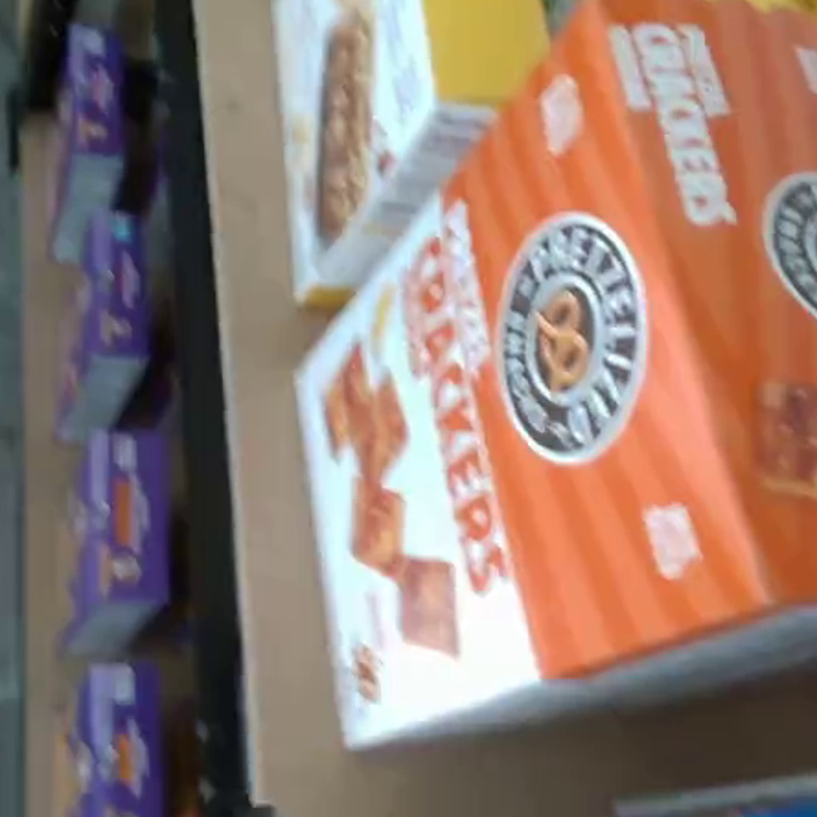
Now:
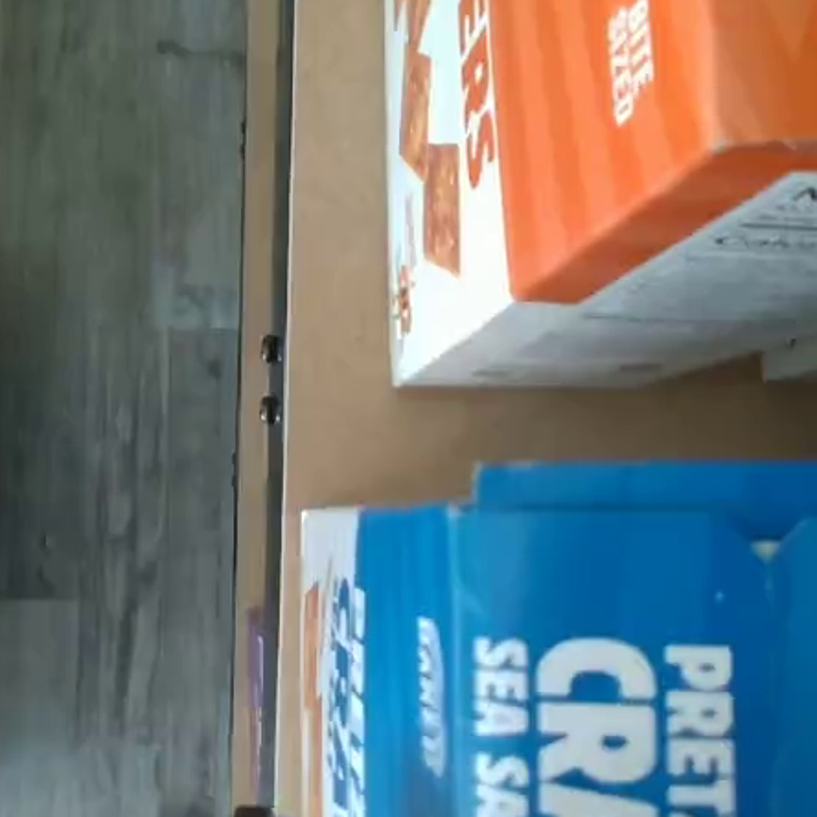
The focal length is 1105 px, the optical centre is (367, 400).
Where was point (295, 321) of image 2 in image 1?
[261, 703]
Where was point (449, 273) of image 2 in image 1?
[444, 655]
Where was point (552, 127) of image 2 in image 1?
[587, 568]
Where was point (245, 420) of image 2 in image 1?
[32, 800]
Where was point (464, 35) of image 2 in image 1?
[455, 487]
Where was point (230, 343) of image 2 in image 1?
[9, 713]
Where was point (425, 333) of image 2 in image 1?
[404, 703]
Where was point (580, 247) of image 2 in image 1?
[629, 650]
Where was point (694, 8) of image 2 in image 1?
[732, 521]
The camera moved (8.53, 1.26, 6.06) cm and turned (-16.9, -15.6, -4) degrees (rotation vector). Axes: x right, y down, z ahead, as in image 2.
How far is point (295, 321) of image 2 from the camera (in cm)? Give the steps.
Match in image 1: (261, 703)
Lens distortion: small
Corrected for the turn = (261, 703) rotated by (16.9, 15.6, 4) degrees = (555, 372)
Disparity in x = 555 - 295 = 260 px
Pixels from centre = 555 - 367 = 188 px
Depth = (focal length * move right - pixels from centre * move ahead) / disparity = (1105 * 8.53 - 188 * 6.06) / 260 = (9425.65 - 1139.28) / 260 = 8286.37 / 260 = 31.9 cm
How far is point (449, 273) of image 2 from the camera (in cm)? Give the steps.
Match in image 1: (444, 655)
Lens distortion: small
Corrected for the turn = (444, 655) rotated by (16.9, 15.6, 4) degrees = (749, 343)
Disparity in x = 749 - 449 = 300 px
Pixels from centre = 749 - 367 = 382 px
Depth = (focal length * move right - pixels from centre * move ahead) / disparity = (1105 * 8.53 - 382 * 6.06) / 300 = (9425.65 - 2314.92) / 300 = 7110.73 / 300 = 23.7 cm
